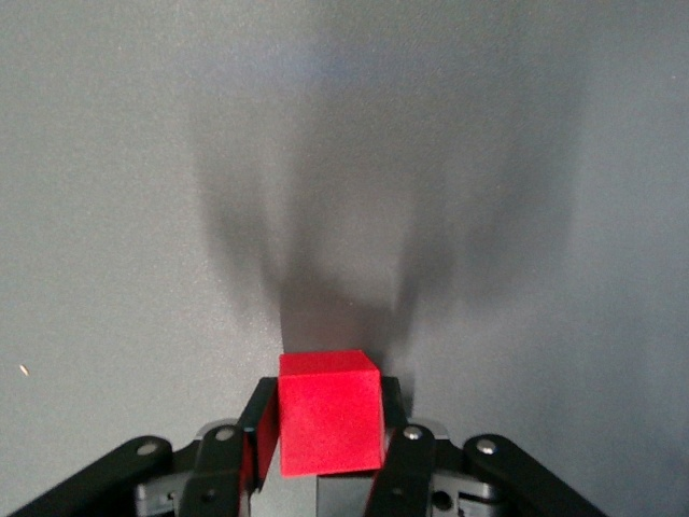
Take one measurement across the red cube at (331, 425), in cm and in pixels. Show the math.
Actual span ≈ 4.3 cm
Opposite edges: (327, 352), (334, 473)
Span in pixels = √((334 − 327)² + (473 − 352)²) = 121 px
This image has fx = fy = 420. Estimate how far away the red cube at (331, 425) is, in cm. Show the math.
Distance from the camera = focal length × actual span / span in pixels = 420 × 4.3 / 121 = 14.9 cm
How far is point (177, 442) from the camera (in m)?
0.178
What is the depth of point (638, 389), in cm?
18.3
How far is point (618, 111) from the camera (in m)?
0.151
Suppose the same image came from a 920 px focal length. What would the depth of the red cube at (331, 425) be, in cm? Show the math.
Distance from the camera = focal length × actual span / span in pixels = 920 × 4.3 / 121 = 32.7 cm
